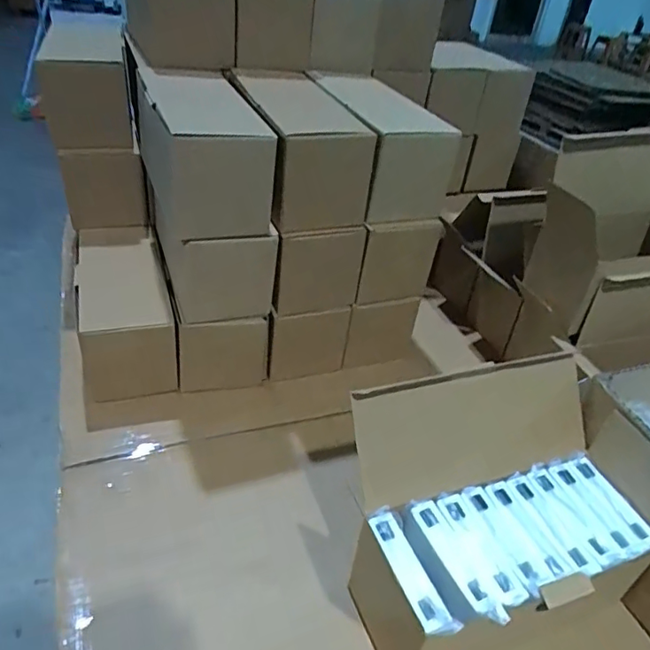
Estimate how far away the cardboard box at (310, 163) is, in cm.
58.9
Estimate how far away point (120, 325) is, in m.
0.594
